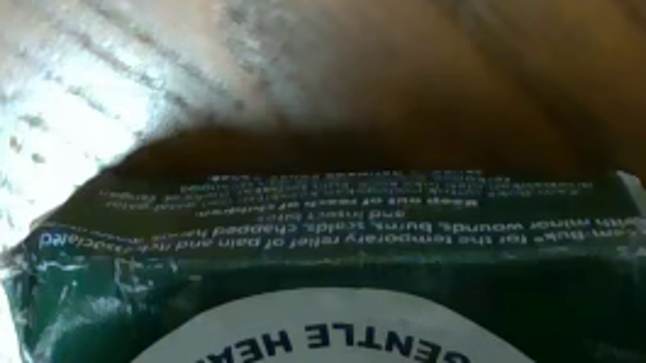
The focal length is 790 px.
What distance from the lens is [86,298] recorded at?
6.4cm

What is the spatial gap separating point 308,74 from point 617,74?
34 mm

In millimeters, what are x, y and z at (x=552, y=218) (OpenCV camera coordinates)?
(21, 3, 71)

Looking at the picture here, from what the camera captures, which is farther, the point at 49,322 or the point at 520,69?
the point at 520,69

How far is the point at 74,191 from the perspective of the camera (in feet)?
0.287

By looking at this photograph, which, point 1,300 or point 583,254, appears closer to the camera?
point 583,254

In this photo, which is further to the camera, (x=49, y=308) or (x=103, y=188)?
(x=103, y=188)

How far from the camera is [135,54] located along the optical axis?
91 mm

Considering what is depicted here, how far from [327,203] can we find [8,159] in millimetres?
44

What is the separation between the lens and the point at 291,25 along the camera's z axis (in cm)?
8.8

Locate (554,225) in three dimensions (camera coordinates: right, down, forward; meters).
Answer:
(0.020, 0.004, 0.069)

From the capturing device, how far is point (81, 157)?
95mm

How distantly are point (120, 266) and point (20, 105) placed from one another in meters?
0.040

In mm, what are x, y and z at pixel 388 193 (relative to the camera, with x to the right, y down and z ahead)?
(7, 1, 78)

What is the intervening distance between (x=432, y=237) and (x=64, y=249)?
31mm

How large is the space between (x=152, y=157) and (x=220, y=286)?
1.38 inches

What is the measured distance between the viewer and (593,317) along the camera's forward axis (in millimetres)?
62

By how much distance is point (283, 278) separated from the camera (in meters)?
0.063

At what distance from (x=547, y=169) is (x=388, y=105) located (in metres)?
0.019

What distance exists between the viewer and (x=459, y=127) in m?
0.089

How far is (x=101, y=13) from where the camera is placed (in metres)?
0.090
